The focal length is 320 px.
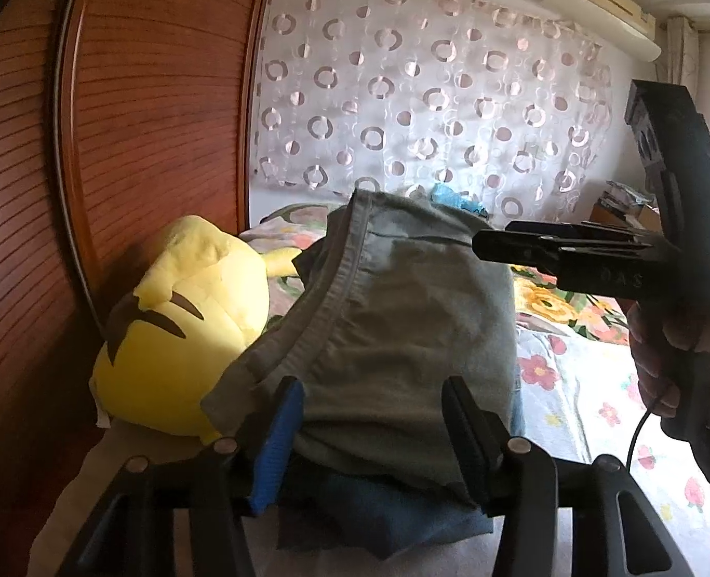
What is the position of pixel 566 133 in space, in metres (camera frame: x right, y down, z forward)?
(1.290, -0.988, 1.493)

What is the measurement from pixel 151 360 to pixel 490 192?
1.985 metres

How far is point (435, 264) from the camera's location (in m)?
0.218

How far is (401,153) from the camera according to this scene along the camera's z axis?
70.16 inches

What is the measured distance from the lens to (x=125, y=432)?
0.382 metres

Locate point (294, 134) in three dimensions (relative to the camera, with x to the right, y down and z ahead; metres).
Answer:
(-0.378, -0.941, 1.775)

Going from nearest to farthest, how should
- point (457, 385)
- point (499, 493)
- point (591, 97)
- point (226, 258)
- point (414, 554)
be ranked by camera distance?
point (499, 493) < point (457, 385) < point (414, 554) < point (226, 258) < point (591, 97)

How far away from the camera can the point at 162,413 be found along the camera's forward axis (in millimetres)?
327

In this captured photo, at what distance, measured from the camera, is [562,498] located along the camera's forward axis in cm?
5.5

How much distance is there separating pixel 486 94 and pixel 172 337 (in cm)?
193.8

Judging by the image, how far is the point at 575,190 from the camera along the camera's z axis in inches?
65.57

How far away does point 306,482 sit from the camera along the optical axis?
131mm

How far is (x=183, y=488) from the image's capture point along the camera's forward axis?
0.061 m

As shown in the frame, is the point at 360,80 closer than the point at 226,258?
No

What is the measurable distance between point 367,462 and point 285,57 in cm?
204.4

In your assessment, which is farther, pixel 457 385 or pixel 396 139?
pixel 396 139

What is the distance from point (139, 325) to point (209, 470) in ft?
1.192

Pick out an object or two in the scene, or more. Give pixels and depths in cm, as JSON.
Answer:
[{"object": "floral bedsheet", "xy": [585, 393], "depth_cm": 26.0}]
